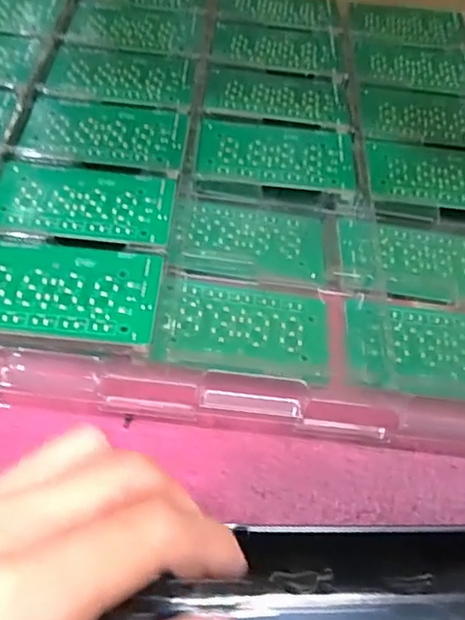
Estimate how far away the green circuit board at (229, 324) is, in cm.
34.1
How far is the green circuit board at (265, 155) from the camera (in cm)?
42.3
